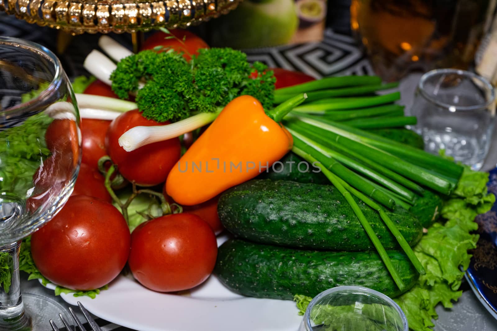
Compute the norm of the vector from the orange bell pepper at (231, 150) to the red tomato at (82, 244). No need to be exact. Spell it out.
one hundred sixteen millimetres

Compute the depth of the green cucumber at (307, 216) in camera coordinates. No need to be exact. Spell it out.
four hundred seventy-three millimetres

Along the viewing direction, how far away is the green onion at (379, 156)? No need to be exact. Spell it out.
five hundred seven millimetres

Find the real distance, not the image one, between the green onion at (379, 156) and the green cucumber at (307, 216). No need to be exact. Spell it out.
seventy-three millimetres

